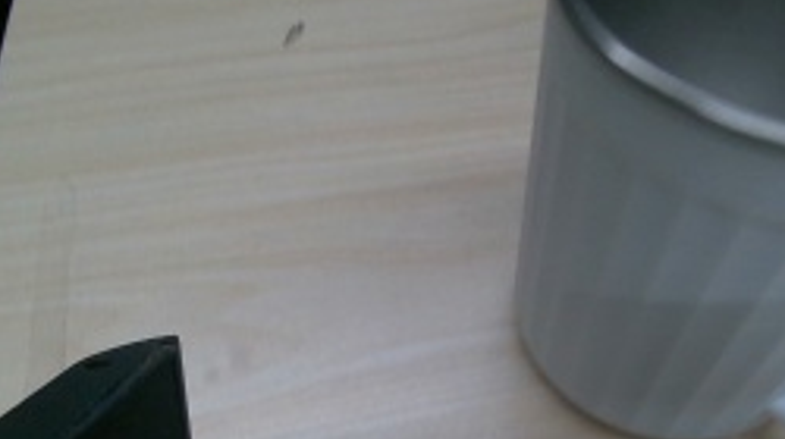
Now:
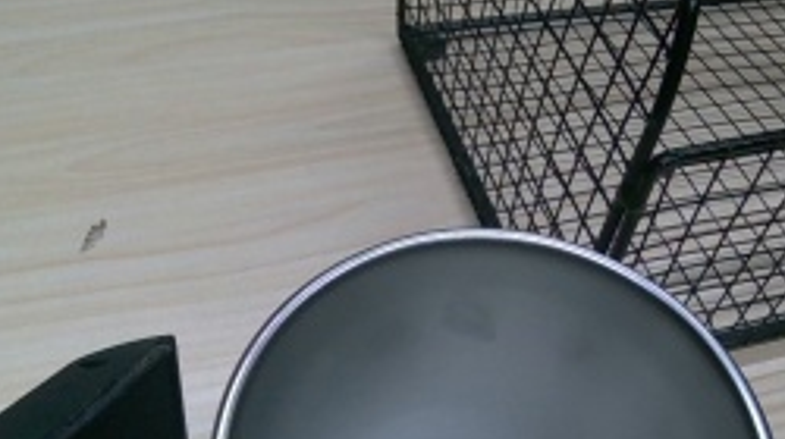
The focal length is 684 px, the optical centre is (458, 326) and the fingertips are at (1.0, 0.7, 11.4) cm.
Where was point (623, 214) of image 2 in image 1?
out of view
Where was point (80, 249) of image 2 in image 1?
[282, 44]
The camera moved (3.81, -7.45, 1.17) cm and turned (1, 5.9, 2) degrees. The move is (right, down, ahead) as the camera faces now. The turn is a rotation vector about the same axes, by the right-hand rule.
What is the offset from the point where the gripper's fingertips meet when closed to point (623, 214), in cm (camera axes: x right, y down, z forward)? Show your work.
Same point in image 1: out of view, so can't triangulate
Estimated depth: about 15.8 cm
Right of the camera = (x - centre x) * depth / focal length = (623 - 458) * 15.8 / 684 = 3.8 cm
Down from the camera = (y - centre y) * depth / focal length = (214 - 326) * 15.8 / 684 = -2.6 cm
Offset = (right, down, depth) - fingertips = (3.8, -2.6, 15.8) - (1.0, 0.7, 11.4) = (2.8, -3.3, 4.4) cm
Would closing now pinch that exact spot? no
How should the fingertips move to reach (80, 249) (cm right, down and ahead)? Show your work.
Same point in image 1: (282, 44)
Lens distortion: small
With the camera's turn undone = (282, 44) rotated by (-1, -5.9, -2) degrees = (196, 56)
Disparity in y = 56 - 249 = -193 px
Pixels from centre = 56 - 326 = -270 px
Depth = (focal length * move down - pixels from centre * move ahead) / disparity = (684 * (-7.45) - (-270) * 1.17) / (-193) = (-5095.8 - (-315.9)) / (-193) = -4779.9 / (-193) = 24.8 cm
Right of the camera = (x - centre x) * depth / focal length = (80 - 458) * 24.8 / 684 = -13.7 cm
Down from the camera = (y - centre y) * depth / focal length = (249 - 326) * 24.8 / 684 = -2.8 cm
Offset = (right, down, depth) - fingertips = (-13.7, -2.8, 24.8) - (1.0, 0.7, 11.4) = (-14.7, -3.5, 13.4) cm
Would closing now pinch that exact spot? no
